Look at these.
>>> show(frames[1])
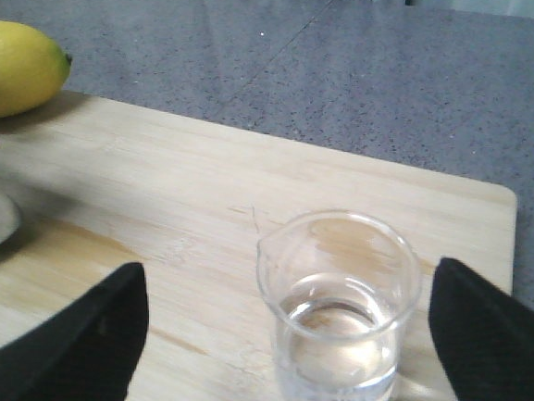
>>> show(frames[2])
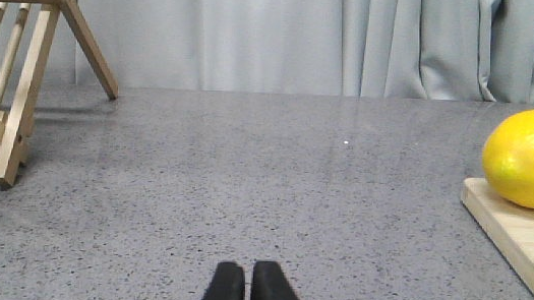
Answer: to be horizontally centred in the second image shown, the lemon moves left.
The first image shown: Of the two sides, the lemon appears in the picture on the left.
